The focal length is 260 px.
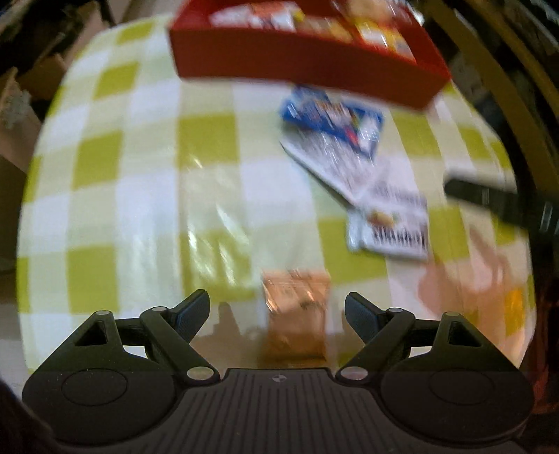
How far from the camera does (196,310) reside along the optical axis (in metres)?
0.118

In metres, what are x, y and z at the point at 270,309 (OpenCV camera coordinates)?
(-0.006, 0.044, 0.150)

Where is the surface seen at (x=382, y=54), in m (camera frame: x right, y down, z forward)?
(0.095, -0.167, 0.185)

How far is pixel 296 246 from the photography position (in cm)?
20.0

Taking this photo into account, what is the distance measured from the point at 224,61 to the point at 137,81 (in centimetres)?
10.5

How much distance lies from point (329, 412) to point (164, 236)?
178 mm

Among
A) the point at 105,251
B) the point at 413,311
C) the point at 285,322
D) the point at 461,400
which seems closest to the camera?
the point at 461,400

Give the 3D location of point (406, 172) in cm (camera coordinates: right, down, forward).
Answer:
(12.5, -6.2, 23.1)

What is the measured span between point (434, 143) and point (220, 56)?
246mm

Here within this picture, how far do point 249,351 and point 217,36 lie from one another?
10.29 inches

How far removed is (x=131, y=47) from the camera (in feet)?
0.764

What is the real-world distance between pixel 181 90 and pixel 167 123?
45 mm

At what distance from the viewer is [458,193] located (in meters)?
0.130

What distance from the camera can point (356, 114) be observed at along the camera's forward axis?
222 millimetres

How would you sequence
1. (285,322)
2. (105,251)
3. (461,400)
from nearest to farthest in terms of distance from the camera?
(461,400)
(285,322)
(105,251)

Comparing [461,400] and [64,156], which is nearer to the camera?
[461,400]

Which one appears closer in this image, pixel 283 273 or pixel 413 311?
pixel 283 273

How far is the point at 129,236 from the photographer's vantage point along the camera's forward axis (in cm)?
18.4

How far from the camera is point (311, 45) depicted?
0.610 ft

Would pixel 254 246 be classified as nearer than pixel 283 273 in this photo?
No

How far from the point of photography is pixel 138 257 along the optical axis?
0.596ft

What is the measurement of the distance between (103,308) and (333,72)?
11.68 inches

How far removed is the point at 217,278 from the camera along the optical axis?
187mm
